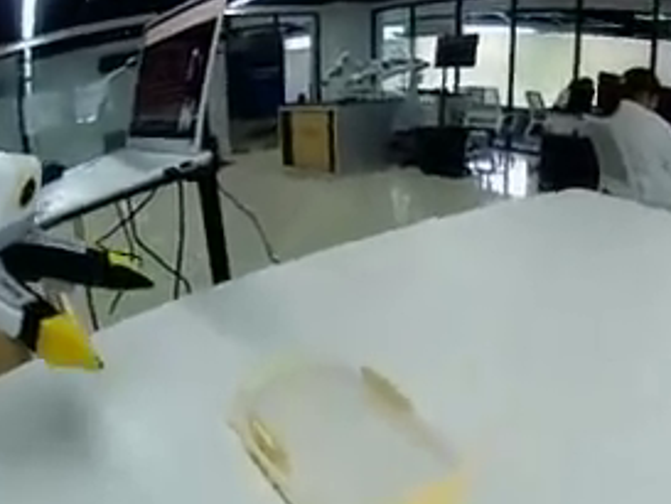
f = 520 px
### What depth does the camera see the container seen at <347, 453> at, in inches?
It's about 13.0 in away.

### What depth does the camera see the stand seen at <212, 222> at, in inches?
It's about 35.7 in away.

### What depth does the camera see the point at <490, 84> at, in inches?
It's about 224.8 in away.

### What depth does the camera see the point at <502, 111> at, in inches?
It's about 200.4 in away.

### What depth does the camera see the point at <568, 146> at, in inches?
It's about 150.2 in away.

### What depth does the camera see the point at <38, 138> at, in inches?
It's about 202.8 in away.

